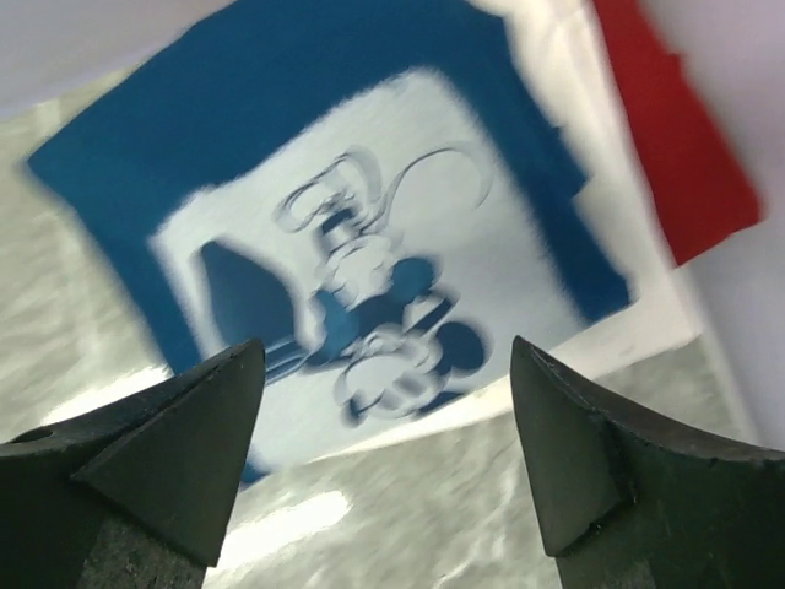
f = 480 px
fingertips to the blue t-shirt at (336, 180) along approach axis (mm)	107
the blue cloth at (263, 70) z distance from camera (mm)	224
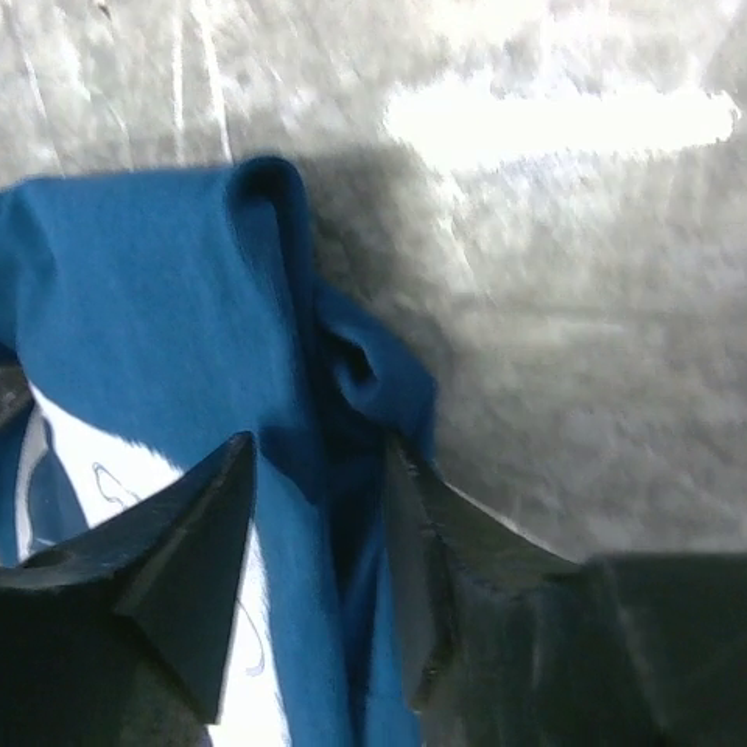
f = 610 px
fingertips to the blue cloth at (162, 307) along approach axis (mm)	35
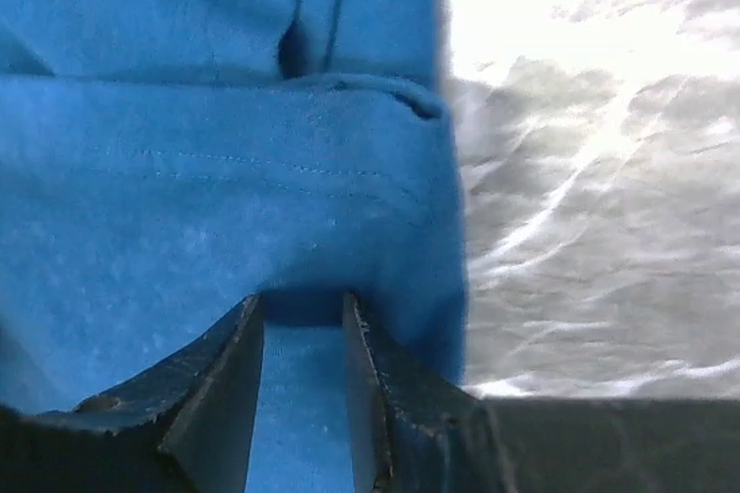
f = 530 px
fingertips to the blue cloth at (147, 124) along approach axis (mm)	35
